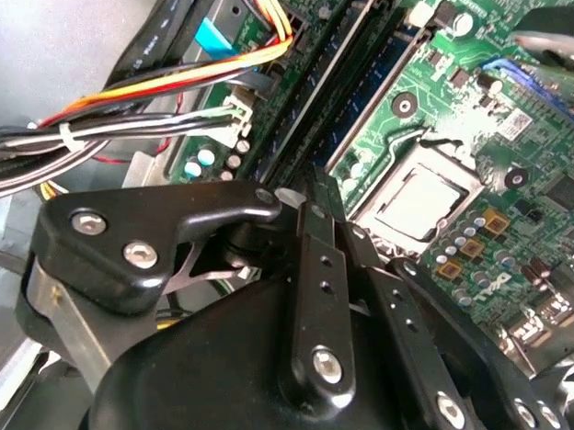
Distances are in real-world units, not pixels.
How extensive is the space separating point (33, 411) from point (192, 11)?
0.218m

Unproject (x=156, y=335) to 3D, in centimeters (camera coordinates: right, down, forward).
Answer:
(-2.3, 2.2, 6.6)

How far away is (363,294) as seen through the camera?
10.0cm

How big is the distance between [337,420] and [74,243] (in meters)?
0.058

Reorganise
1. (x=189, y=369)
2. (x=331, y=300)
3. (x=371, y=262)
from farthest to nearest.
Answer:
(x=371, y=262) > (x=331, y=300) > (x=189, y=369)

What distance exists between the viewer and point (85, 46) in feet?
0.552

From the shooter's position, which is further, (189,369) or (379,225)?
(379,225)

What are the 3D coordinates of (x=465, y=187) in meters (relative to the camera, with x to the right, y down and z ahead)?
(0.091, -0.014, 0.184)

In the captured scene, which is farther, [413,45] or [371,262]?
[413,45]

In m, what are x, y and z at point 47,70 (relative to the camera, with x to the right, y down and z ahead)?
(-0.115, -0.069, 0.173)

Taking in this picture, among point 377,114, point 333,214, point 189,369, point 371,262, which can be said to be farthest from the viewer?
point 377,114

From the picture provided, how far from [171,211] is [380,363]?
6.0cm

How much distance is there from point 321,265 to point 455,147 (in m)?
0.118

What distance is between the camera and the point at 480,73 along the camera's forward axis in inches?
6.21

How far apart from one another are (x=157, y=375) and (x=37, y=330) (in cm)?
4.2

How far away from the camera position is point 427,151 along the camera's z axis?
0.174 m

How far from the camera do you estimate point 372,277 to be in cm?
10.0

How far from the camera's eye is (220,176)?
6.89 inches

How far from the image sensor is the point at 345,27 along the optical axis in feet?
0.438

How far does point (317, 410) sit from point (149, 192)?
6.4 cm

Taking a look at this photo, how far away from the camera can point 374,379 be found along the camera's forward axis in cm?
7.6

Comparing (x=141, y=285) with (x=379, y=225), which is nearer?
(x=141, y=285)

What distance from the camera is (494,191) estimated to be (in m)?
0.189
